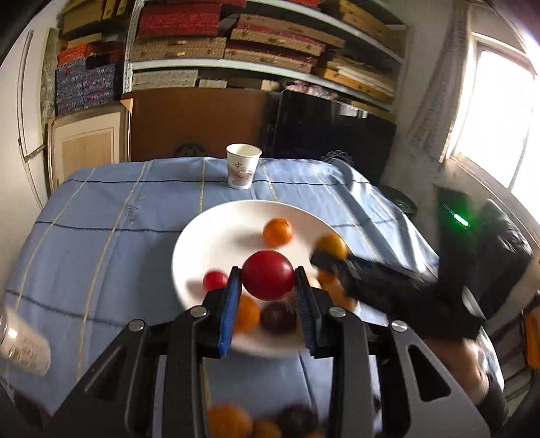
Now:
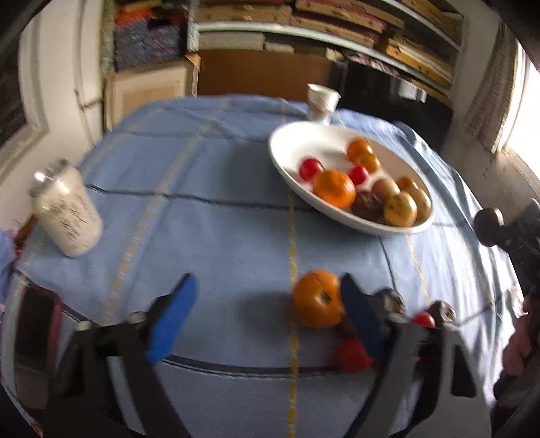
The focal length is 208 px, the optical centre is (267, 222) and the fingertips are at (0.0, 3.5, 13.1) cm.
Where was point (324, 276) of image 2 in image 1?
[227, 412]
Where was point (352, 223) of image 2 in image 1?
[258, 353]
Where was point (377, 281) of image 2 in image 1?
[290, 391]
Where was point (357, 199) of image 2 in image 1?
[266, 316]
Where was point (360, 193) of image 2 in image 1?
[270, 307]
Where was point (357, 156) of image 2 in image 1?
[272, 240]
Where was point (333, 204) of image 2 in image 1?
[238, 332]
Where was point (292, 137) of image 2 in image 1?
[200, 231]
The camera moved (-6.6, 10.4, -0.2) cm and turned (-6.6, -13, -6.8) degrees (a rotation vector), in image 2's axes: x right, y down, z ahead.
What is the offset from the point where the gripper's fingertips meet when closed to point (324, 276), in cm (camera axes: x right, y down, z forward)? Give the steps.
Same point in image 1: (227, 412)
Lens distortion: too large to triangulate
Depth ≈ 13.9 cm
Right of the camera ≈ 4.0 cm
Down from the camera ≈ 3.9 cm
From the fingertips = (right, down, depth) − fingertips = (4.0, 3.9, 13.9) − (0.0, 3.5, 13.1) = (4.0, 0.4, 0.8) cm
Between the fingers? maybe
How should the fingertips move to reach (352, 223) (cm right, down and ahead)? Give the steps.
Same point in image 1: (258, 353)
Lens distortion: too large to triangulate
Depth ≈ 18.8 cm
Right of the camera ≈ 8.2 cm
Down from the camera ≈ 0.1 cm
From the fingertips = (right, down, depth) − fingertips = (8.2, 0.1, 18.8) − (0.0, 3.5, 13.1) = (8.2, -3.4, 5.7) cm
Between the fingers? no
